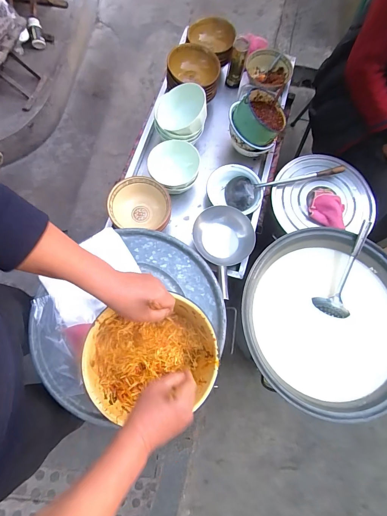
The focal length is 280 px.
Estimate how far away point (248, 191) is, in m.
0.953
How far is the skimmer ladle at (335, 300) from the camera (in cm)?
84.7
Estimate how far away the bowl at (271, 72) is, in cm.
115.7
